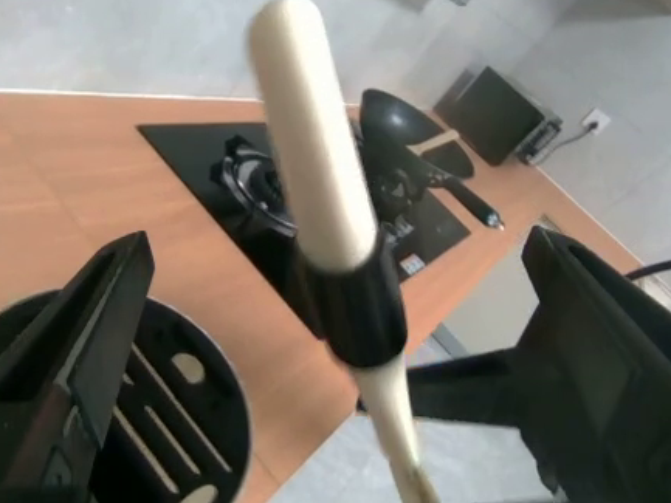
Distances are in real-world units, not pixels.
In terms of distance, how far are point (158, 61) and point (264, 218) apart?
325 mm

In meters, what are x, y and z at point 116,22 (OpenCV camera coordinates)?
(-0.315, -0.330, 0.704)

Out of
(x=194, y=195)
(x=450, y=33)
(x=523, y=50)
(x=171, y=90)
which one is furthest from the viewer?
(x=523, y=50)

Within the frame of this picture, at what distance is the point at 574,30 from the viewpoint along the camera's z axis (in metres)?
1.585

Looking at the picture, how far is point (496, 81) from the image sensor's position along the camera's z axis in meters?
1.524

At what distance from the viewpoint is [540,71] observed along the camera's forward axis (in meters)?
1.649

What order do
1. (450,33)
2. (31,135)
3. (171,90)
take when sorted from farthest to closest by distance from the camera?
1. (450,33)
2. (171,90)
3. (31,135)

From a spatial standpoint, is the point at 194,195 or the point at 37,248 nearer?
the point at 37,248

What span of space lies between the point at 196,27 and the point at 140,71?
0.382 ft

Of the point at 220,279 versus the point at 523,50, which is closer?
the point at 220,279

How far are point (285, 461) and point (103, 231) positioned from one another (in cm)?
32.6

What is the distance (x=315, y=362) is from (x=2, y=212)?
391mm

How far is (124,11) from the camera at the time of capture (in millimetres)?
699

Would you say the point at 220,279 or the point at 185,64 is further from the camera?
the point at 185,64

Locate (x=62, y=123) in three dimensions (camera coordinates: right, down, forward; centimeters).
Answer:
(-36.2, -17.1, 64.2)

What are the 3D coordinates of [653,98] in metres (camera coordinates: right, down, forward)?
(0.918, -0.444, 1.503)

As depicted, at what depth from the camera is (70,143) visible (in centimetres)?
62.7

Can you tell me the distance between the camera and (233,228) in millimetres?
721

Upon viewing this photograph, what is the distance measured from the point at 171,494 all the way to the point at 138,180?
0.534m

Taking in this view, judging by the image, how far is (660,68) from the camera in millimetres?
1477

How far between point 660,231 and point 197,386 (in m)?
1.663

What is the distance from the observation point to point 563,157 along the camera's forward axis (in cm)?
166.1

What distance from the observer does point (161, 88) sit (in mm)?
860
